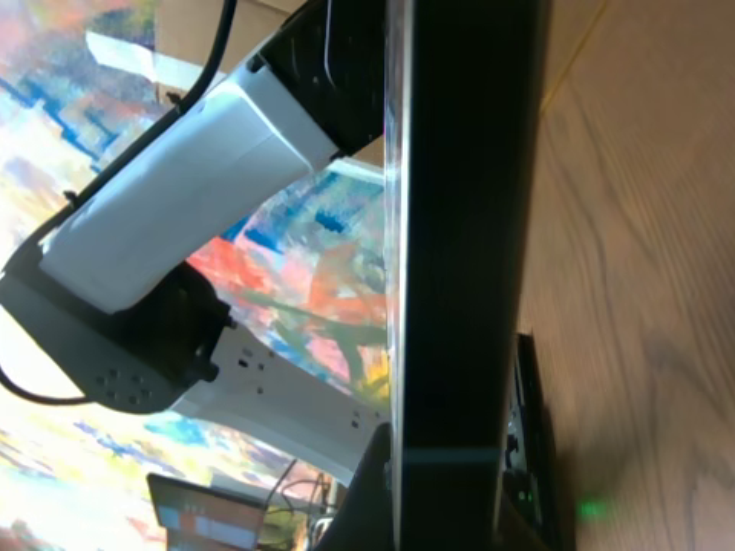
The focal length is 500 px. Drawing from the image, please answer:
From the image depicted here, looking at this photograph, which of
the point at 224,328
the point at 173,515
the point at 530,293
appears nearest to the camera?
the point at 224,328

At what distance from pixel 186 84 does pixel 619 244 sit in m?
0.710

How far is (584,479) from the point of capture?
43.1cm

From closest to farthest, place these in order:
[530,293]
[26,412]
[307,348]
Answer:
[530,293]
[307,348]
[26,412]

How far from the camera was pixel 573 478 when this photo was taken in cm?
44.6

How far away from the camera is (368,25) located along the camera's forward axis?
0.184 m

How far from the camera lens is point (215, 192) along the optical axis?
23.9 cm

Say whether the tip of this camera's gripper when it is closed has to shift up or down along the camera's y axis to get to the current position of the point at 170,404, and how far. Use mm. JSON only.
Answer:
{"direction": "down", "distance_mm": 48}

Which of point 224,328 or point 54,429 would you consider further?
point 54,429

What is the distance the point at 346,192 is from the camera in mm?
924

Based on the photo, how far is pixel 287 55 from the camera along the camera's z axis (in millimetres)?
198

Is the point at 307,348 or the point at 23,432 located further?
the point at 23,432

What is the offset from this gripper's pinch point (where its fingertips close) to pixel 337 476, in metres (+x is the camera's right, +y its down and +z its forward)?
(-0.030, 0.126, 0.305)

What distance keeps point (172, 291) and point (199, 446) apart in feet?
5.134

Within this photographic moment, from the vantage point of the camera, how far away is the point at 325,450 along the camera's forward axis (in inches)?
15.11

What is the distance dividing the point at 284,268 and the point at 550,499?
0.755 meters

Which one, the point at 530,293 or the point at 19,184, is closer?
the point at 530,293

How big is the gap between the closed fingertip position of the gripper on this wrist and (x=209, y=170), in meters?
0.178

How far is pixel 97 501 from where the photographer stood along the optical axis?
205.7 centimetres

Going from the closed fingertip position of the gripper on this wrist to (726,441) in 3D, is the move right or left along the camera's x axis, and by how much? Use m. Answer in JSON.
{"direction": "right", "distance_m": 0.223}

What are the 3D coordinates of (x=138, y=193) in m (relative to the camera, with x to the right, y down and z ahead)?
(-0.109, -0.039, 0.246)

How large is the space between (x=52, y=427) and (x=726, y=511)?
193.9cm

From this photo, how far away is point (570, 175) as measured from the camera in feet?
2.015

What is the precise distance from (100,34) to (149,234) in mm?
738

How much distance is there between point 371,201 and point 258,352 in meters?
0.601

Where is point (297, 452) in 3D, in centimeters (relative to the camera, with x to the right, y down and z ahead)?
(-5.2, 13.4, 38.3)

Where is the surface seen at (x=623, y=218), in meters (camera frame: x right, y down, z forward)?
(0.255, -0.057, 0.474)
